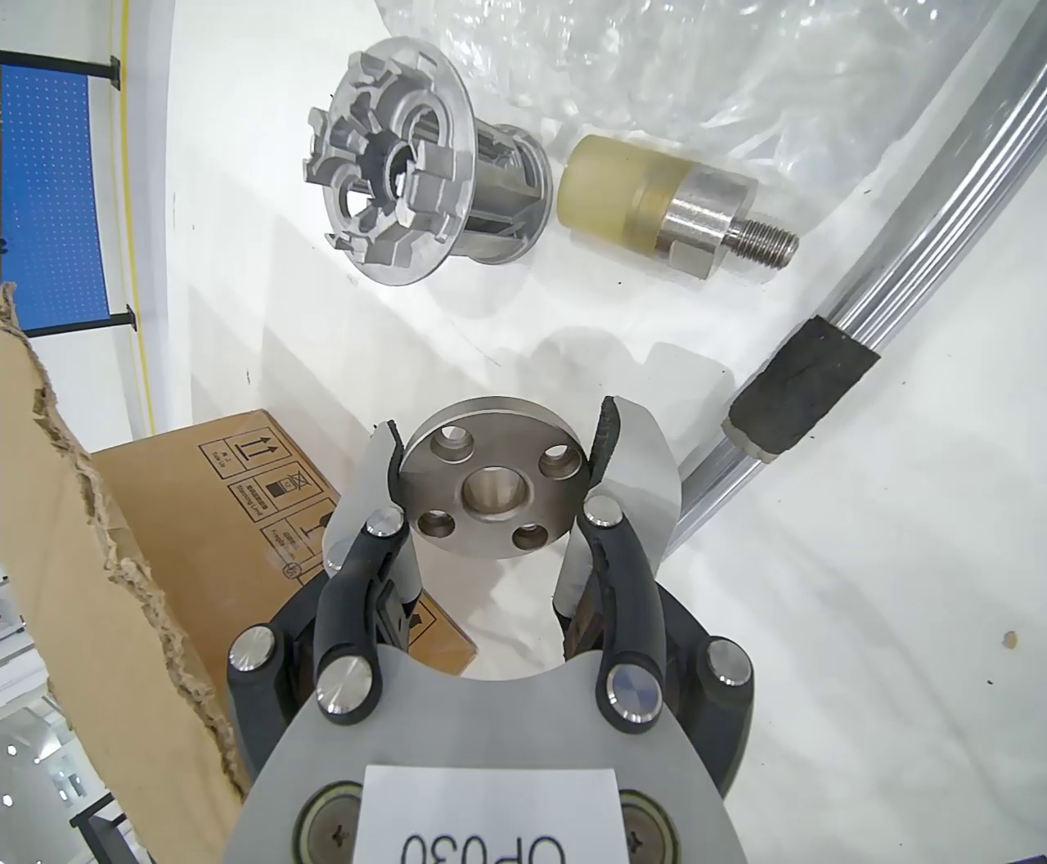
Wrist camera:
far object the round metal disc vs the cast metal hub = round metal disc
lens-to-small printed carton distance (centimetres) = 23.0
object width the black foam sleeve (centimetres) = 1.9
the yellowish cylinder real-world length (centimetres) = 6.1
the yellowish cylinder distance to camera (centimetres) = 9.5
